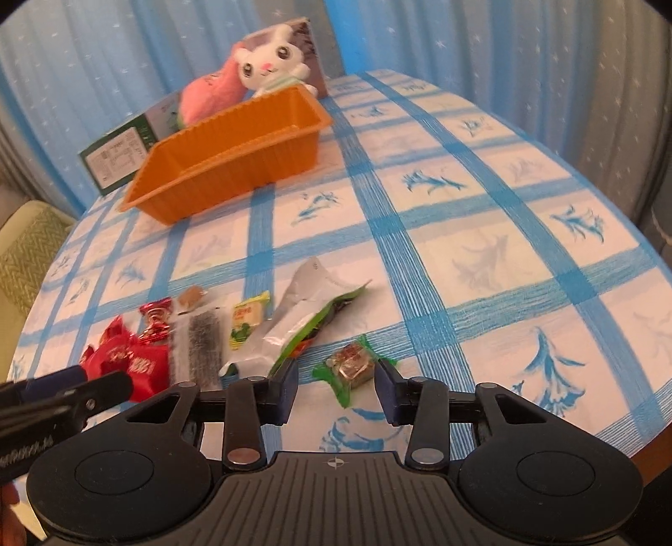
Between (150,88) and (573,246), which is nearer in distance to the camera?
(573,246)

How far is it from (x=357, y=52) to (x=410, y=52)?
14.2 centimetres

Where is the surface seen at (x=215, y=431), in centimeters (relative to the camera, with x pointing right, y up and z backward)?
(-7.7, -9.0, -17.8)

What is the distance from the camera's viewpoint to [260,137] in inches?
18.00

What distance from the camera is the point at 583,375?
14.1 centimetres

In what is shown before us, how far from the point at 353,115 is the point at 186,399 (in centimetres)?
48.7

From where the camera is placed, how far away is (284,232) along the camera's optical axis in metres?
0.291

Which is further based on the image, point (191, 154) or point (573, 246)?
point (191, 154)

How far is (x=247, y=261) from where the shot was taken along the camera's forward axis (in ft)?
0.910

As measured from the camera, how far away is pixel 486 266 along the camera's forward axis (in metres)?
0.211

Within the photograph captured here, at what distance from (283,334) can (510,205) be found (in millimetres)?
224

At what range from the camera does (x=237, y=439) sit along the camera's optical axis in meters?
0.062

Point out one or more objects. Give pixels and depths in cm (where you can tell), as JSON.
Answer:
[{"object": "green-wrapped candy", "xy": [352, 366], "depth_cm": 17.4}, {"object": "green sofa", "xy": [25, 248]}, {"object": "yellow-green sachet", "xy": [248, 319], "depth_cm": 21.7}]

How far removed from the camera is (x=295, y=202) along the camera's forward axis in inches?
12.63

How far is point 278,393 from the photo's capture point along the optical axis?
0.307 ft

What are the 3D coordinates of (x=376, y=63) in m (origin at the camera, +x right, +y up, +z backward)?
(0.111, 0.611, -0.678)

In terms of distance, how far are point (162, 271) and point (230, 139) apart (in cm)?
26.8
